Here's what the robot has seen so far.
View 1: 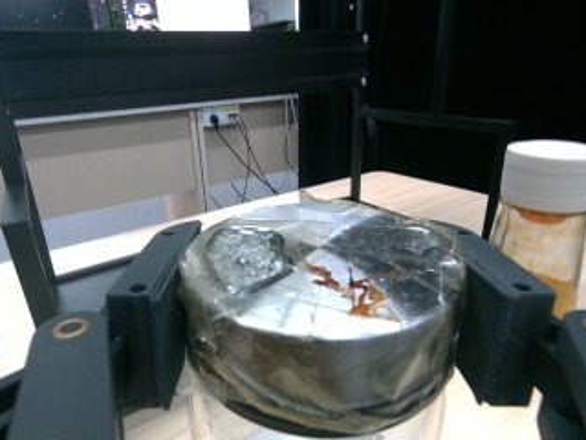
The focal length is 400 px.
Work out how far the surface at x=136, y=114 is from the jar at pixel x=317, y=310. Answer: The estimated distance from the jar at pixel x=317, y=310 to the surface at x=136, y=114 is 153.2 cm.
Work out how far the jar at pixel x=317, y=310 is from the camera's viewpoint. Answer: The z-distance from the camera to the jar at pixel x=317, y=310 is 6.8 cm.
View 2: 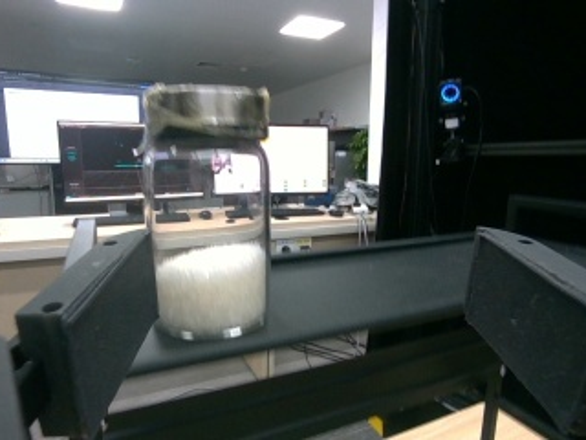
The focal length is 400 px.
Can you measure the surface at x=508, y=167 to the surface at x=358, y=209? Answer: In the real scene, the surface at x=508, y=167 and the surface at x=358, y=209 are separated by 77.3 cm, point to point.
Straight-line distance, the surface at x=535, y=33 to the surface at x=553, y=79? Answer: As the crow flies, the surface at x=535, y=33 to the surface at x=553, y=79 is 13.9 cm.
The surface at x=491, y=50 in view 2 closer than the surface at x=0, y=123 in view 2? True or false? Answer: true
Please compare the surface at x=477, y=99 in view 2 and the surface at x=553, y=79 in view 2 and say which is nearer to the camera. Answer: Of the surface at x=477, y=99 in view 2 and the surface at x=553, y=79 in view 2, the camera is closer to the surface at x=553, y=79 in view 2.
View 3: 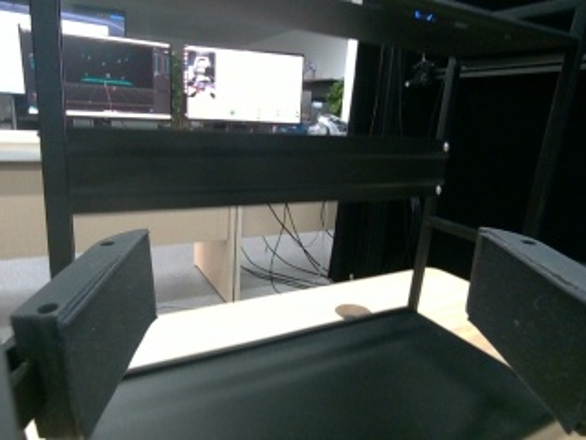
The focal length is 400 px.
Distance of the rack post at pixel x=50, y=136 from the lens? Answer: The camera is separated from the rack post at pixel x=50, y=136 by 21.4 cm.
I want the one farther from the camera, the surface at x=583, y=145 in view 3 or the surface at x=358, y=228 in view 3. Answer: Of the surface at x=583, y=145 in view 3 and the surface at x=358, y=228 in view 3, the more remote from the camera is the surface at x=358, y=228 in view 3.
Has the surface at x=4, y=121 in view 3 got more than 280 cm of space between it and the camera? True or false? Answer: true
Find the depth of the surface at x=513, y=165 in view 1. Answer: The surface at x=513, y=165 in view 1 is at a depth of 23.1 cm.
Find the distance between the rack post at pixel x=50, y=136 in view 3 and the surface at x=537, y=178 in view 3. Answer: The distance separating the rack post at pixel x=50, y=136 in view 3 and the surface at x=537, y=178 in view 3 is roughly 36.0 cm.
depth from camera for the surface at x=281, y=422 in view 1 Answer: The distance from the camera to the surface at x=281, y=422 in view 1 comes out to 6.8 cm.
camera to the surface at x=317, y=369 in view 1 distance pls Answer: Seen from the camera, the surface at x=317, y=369 in view 1 lies at a depth of 6.4 cm.
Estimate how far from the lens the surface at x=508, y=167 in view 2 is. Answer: The surface at x=508, y=167 in view 2 appears at a camera distance of 115.1 cm.
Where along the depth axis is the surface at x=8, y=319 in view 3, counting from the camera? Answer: The surface at x=8, y=319 in view 3 lies at roughly 151.8 cm from the camera.
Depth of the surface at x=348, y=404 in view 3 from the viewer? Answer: The range from the camera to the surface at x=348, y=404 in view 3 is 29.2 cm.
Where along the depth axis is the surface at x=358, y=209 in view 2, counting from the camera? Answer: The surface at x=358, y=209 in view 2 lies at roughly 184.9 cm from the camera.
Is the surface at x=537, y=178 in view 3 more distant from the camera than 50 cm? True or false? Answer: false
